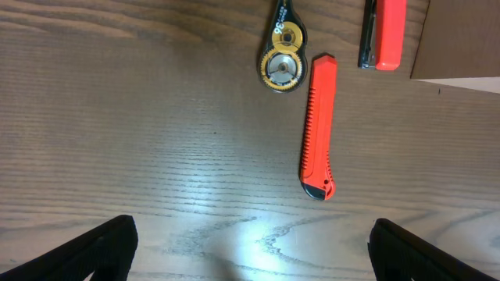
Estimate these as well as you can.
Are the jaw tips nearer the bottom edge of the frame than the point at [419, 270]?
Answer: no
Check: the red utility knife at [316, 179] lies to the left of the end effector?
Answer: no
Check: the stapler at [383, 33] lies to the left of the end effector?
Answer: no
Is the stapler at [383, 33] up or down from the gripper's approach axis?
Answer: up
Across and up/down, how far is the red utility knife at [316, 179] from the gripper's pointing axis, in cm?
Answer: right: 6.8, down: 8.0
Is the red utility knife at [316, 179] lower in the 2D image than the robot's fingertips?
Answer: no
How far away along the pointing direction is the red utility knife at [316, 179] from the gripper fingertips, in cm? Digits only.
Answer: 15.0
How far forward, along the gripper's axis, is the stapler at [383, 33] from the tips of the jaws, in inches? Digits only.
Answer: 6.5
